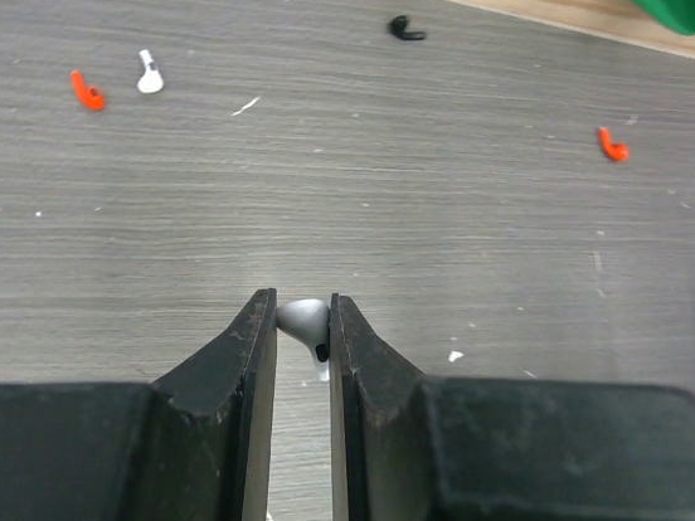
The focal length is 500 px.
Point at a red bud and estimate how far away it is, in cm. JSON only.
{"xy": [87, 91], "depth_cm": 32.8}
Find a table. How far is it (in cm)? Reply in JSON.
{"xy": [282, 195], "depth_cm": 35.6}
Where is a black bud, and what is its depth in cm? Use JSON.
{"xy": [402, 28], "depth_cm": 38.7}
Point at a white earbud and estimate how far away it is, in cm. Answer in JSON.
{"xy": [309, 317], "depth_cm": 14.5}
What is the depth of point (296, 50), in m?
0.37
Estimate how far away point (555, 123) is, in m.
0.42
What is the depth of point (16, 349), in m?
0.30
